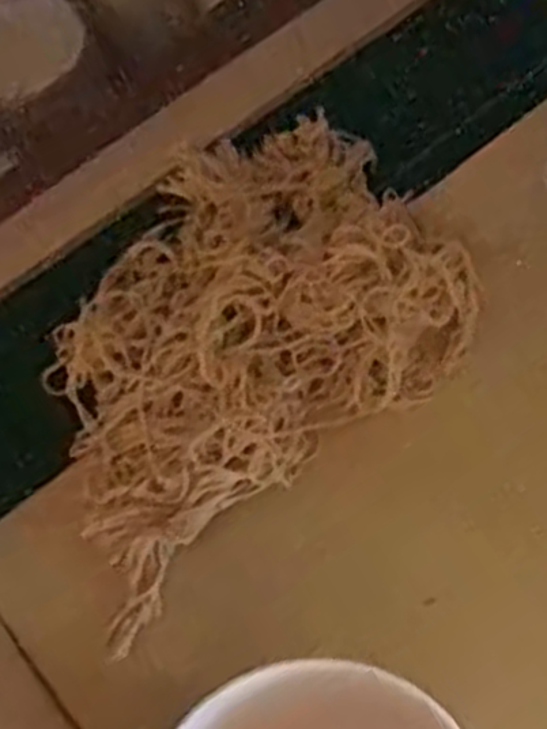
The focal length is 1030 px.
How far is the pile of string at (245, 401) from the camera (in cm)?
66.1
